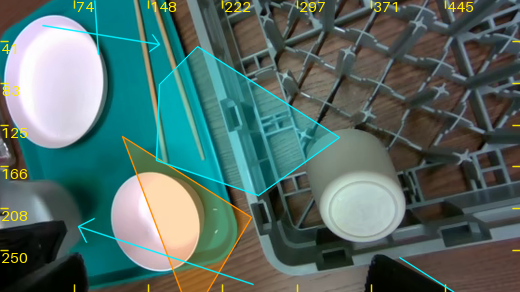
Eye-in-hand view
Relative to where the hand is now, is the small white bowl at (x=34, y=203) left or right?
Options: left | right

left

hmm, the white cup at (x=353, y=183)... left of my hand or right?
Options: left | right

right

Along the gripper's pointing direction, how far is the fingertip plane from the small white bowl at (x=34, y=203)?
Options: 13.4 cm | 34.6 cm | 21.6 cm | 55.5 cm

21.6 cm

